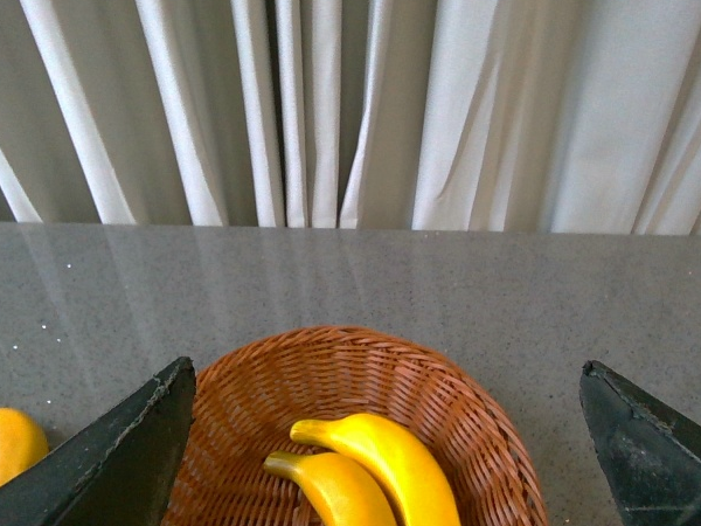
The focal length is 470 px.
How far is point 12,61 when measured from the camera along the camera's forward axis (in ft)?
1.919

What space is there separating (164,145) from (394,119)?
0.315m

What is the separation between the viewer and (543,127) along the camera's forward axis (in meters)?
0.563

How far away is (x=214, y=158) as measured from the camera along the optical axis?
2.019ft

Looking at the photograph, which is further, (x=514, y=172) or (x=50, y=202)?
(x=50, y=202)

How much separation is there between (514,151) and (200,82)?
38.9 centimetres

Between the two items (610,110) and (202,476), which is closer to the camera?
(202,476)

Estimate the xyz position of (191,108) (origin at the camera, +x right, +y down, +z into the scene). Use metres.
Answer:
(-0.192, -0.187, 0.560)

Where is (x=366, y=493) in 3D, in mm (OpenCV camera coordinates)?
(9, 132, 264)

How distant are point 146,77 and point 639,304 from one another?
638 millimetres

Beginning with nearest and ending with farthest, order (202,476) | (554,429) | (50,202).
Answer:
1. (202,476)
2. (554,429)
3. (50,202)

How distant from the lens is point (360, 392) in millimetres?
364

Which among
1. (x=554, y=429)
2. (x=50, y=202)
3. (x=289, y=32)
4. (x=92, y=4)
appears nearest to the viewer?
(x=554, y=429)

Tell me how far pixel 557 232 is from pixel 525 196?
70 millimetres

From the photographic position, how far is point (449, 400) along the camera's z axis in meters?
0.324

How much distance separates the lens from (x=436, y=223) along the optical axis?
0.621 meters

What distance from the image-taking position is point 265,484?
1.034ft

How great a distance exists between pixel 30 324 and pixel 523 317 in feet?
1.683

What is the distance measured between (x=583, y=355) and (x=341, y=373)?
23.5cm

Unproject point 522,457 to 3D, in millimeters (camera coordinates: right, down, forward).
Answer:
(100, 113, 268)

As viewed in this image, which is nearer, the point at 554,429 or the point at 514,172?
the point at 554,429

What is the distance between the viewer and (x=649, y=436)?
0.259ft

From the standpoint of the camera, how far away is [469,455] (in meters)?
0.302
